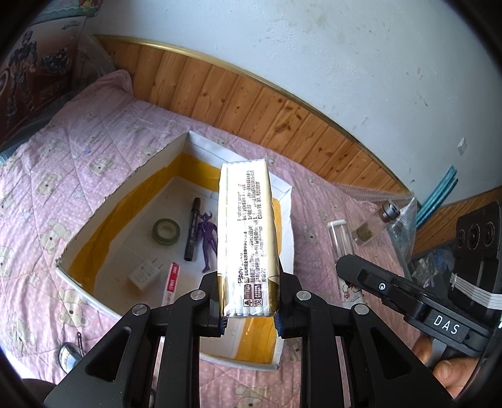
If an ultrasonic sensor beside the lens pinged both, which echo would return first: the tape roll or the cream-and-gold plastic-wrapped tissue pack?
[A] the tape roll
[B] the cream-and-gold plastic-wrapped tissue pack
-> [B]
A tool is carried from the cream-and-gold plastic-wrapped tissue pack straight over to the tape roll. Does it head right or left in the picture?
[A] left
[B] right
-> [A]
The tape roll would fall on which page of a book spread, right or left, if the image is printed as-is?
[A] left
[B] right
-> [A]
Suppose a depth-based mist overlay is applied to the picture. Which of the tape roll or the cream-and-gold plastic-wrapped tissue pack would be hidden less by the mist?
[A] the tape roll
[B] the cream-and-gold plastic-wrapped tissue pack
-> [B]
